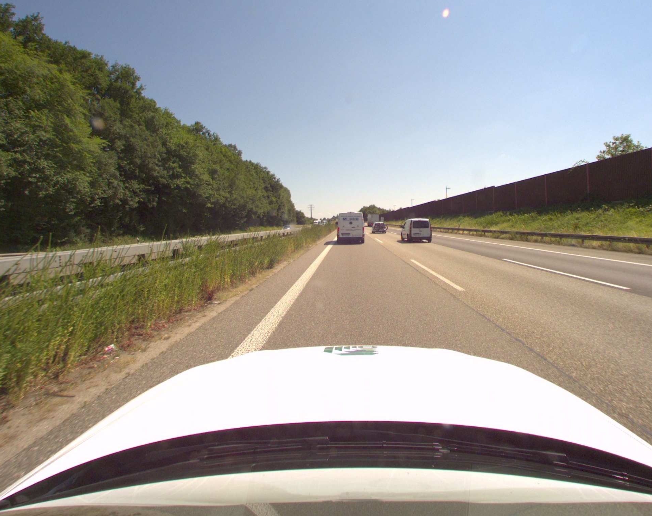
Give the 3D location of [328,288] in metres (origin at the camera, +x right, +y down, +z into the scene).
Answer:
(0.08, 0.67, 7.81)

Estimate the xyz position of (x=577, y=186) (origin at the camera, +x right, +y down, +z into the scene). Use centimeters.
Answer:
(2314, -643, 2821)

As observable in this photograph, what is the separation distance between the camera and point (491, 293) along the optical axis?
6782 mm

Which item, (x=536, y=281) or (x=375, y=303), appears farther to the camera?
(x=536, y=281)

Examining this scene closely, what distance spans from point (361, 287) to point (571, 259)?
383 inches

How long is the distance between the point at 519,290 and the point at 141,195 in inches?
1733

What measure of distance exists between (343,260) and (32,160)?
24554 mm

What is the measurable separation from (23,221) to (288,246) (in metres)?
25.5

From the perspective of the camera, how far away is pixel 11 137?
23.2 metres

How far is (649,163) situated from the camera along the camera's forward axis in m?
21.1

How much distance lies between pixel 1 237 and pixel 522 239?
39.3m

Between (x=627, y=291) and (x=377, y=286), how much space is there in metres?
5.33

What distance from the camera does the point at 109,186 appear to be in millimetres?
35498

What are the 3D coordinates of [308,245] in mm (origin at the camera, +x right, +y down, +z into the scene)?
(-1142, -881, 22204)

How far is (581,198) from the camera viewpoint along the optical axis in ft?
90.9

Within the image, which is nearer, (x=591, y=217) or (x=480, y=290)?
(x=480, y=290)

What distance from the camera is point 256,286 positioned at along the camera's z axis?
331 inches

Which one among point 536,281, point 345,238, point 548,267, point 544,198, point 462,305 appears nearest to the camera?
point 462,305

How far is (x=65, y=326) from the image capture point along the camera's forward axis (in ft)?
12.6

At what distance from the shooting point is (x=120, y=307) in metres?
4.77

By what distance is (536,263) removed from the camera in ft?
37.3

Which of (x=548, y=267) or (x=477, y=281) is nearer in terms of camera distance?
(x=477, y=281)

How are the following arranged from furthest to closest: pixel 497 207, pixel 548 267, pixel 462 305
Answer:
pixel 497 207 > pixel 548 267 > pixel 462 305
